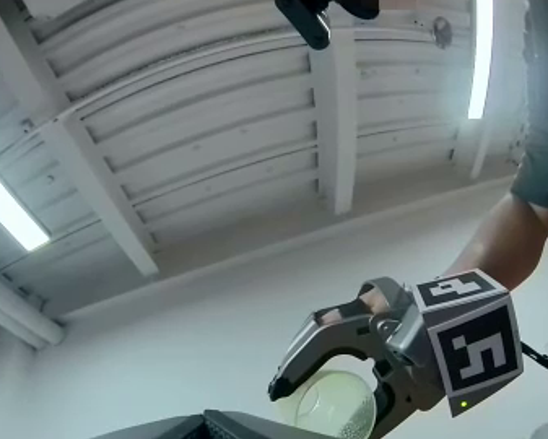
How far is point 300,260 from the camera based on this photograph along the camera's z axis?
178.7 cm

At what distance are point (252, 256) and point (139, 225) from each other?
0.858 metres

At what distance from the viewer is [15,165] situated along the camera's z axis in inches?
42.88

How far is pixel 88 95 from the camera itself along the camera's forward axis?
1130 millimetres

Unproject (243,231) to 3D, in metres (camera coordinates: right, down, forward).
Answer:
(-0.236, 0.090, 1.910)

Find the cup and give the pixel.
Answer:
(335, 402)

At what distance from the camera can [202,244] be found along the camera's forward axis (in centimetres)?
187.1

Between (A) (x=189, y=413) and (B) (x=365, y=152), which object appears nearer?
(A) (x=189, y=413)

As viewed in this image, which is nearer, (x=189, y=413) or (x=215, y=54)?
(x=189, y=413)

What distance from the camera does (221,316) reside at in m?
1.500

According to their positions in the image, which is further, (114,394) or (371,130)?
(371,130)

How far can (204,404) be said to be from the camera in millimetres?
1058

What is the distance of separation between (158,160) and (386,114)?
5.425 ft

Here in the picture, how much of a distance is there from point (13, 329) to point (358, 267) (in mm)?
2622

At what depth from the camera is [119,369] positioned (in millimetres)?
1207

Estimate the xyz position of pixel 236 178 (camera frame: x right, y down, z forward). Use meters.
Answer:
(-0.258, -0.300, 1.769)

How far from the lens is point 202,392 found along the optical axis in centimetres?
111.1

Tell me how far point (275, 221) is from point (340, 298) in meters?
0.752
